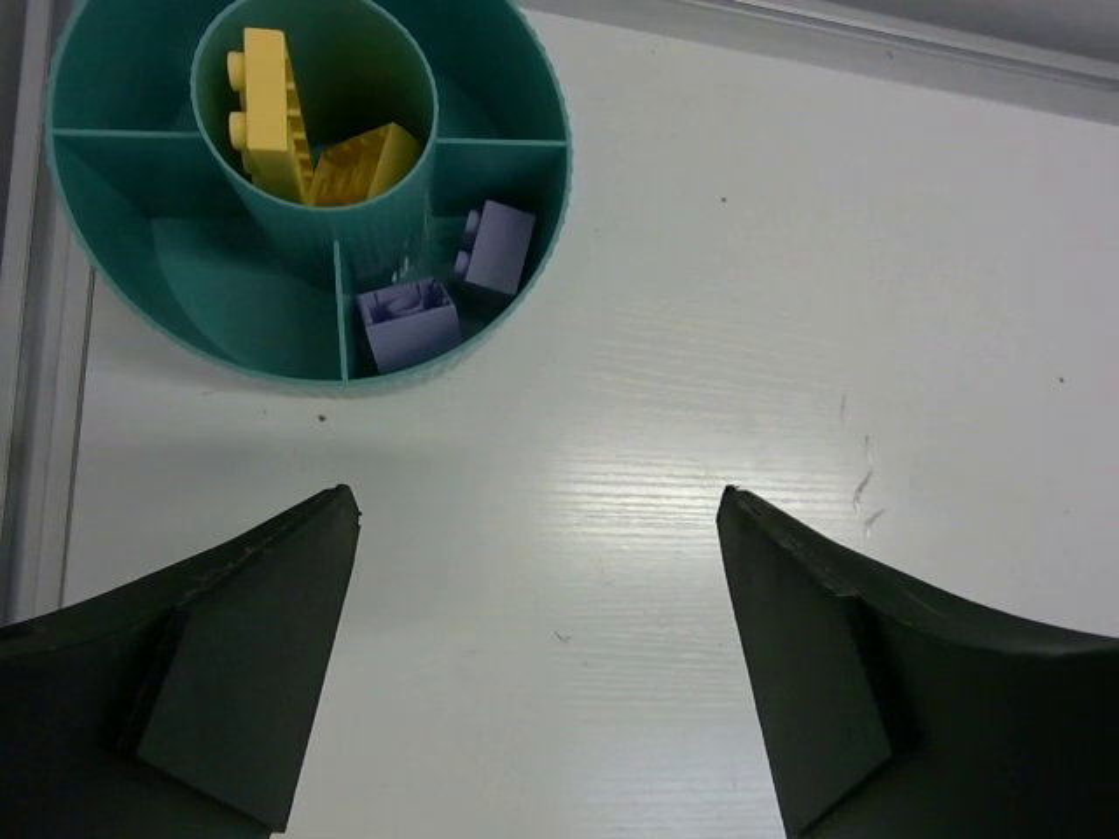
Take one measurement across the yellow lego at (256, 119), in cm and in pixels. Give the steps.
True size ~ 1.9 cm
Endpoints: (229, 125), (299, 110)
Size in the image = sqrt((299 - 229)**2 + (125 - 110)**2) = 72 px
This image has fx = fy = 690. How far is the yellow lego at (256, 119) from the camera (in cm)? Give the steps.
Distance = focal length * true size / size in the image = 690 * 1.9 / 72 = 18.2 cm
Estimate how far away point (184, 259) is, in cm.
25.3
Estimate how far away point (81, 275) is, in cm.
28.6
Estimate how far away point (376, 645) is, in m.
0.285
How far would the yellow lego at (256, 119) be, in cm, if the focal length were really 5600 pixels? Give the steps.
Distance = focal length * true size / size in the image = 5600 * 1.9 / 72 = 147.8 cm
